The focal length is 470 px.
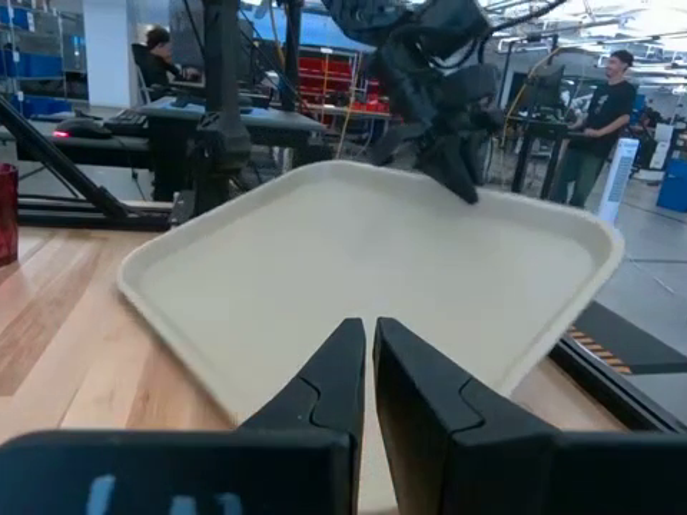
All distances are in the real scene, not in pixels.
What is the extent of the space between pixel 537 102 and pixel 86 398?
16.937 ft

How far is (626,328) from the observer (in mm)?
2629

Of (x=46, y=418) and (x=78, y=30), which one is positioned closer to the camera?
(x=46, y=418)

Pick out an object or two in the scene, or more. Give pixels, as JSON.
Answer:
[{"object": "tray", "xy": [364, 258]}]

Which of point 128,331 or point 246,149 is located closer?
point 128,331

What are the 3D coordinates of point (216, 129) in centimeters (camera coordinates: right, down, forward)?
(-18.4, -18.6, 66.8)

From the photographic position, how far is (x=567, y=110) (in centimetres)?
468.3

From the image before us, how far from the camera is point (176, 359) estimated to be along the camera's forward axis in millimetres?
398

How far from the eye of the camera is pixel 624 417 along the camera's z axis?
0.399 m

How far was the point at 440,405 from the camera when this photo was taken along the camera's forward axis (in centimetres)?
6.5

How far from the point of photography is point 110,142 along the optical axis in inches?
42.09

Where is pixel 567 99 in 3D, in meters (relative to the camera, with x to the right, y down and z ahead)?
(2.209, -1.562, 4.664)

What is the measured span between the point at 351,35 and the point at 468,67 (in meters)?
0.147

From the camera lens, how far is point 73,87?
15.242 ft

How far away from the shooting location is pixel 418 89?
1.688 feet

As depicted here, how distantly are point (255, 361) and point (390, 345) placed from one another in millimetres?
323

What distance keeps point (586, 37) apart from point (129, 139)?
539.3cm

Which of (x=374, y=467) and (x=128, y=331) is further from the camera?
(x=128, y=331)
